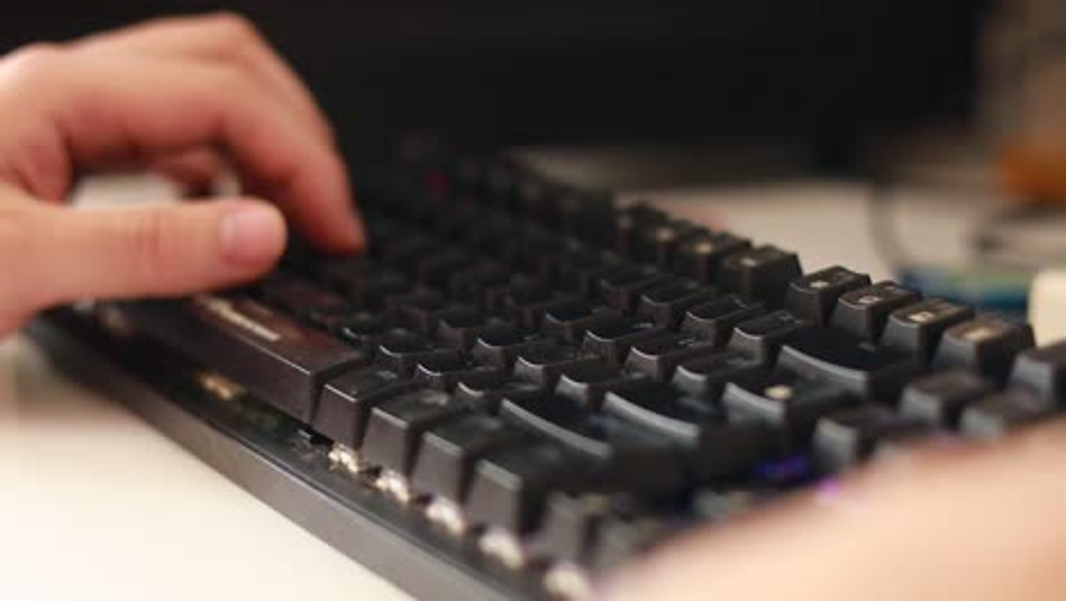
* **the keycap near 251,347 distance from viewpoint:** 62.1 centimeters
